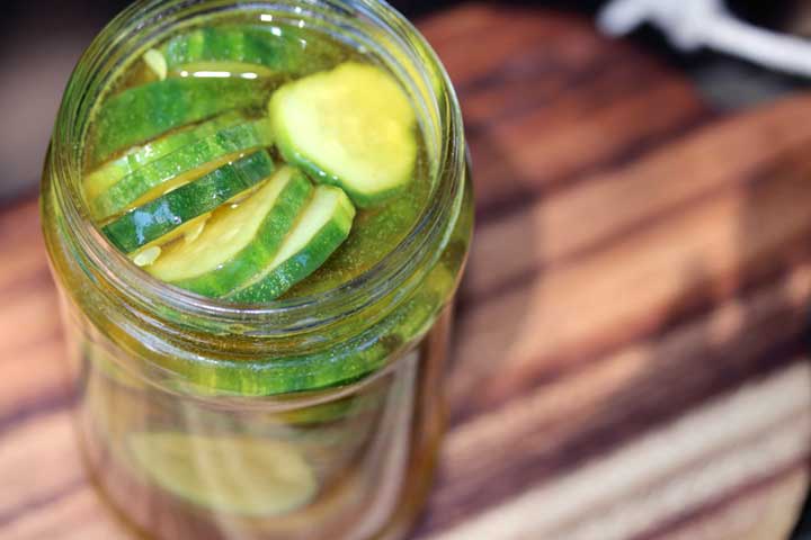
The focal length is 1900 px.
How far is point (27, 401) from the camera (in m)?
0.390
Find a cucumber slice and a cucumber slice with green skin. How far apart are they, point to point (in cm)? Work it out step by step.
Cucumber slice: pixel (226, 470), depth ≈ 35.6 cm
Cucumber slice with green skin: pixel (326, 361), depth ≈ 31.6 cm
Gap across the image ≈ 3.0 cm
Depth gap = 35.6 - 31.6 = 4.0 cm
Straight-line distance = sqrt(gap across the image^2 + depth gap^2) = sqrt(3.0^2 + 4.0^2) = 5.0 cm
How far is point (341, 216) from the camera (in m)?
0.312
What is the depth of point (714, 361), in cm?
40.6
